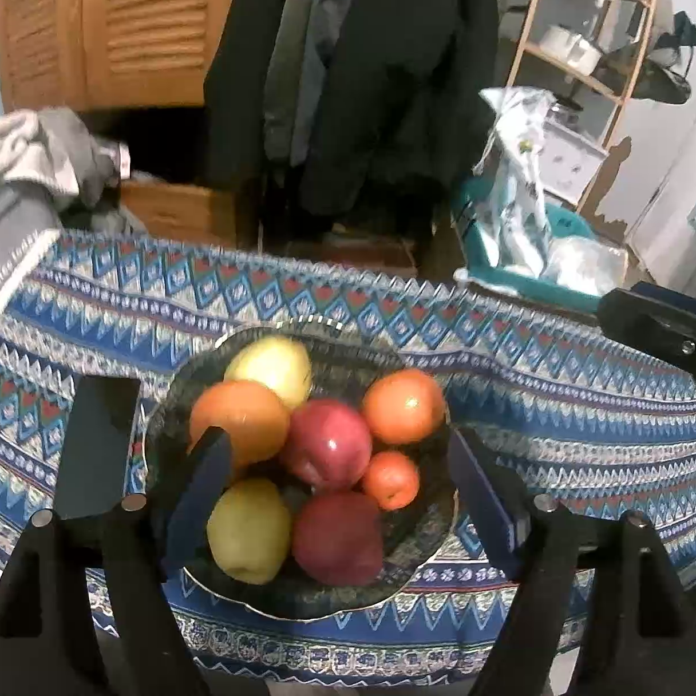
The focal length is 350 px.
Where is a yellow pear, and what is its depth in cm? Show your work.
Location: (278, 362)
Edges: (239, 351), (312, 384)
Size in pixels = sqrt((312 - 239)**2 + (384 - 351)**2) = 80 px
Real size ~ 6.3 cm
Depth = focal length * real size / size in pixels = 350 * 6.3 / 80 = 27.6 cm
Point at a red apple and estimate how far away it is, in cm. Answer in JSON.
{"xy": [329, 443], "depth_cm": 23.3}
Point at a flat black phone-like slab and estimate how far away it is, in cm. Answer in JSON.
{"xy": [97, 443], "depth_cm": 24.8}
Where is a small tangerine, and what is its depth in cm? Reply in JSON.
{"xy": [390, 478], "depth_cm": 24.2}
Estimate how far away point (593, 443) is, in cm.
33.4
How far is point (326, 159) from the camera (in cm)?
46.9
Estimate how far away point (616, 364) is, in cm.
39.6
